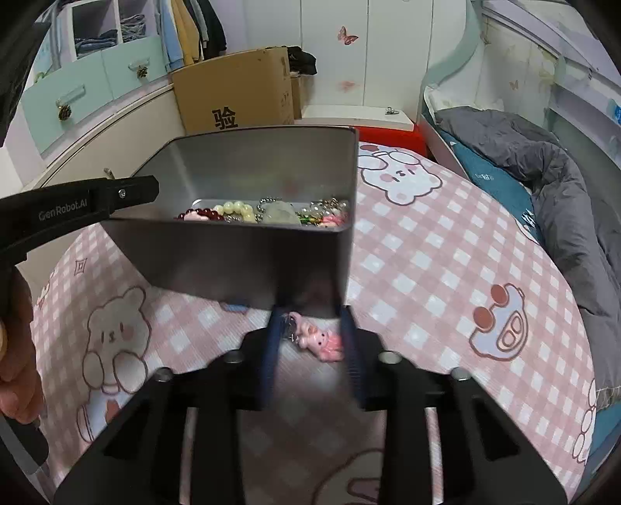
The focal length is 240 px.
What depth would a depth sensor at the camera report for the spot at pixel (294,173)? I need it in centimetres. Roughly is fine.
16
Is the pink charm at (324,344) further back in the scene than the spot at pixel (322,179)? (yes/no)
no
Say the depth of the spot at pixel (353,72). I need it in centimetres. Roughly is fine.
117
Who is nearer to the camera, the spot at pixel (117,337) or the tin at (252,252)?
tin at (252,252)
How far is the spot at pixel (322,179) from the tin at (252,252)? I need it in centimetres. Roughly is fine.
10
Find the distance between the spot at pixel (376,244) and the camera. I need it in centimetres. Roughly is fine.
16
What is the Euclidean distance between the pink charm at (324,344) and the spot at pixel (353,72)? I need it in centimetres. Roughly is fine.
160
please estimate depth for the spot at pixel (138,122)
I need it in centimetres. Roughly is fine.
61
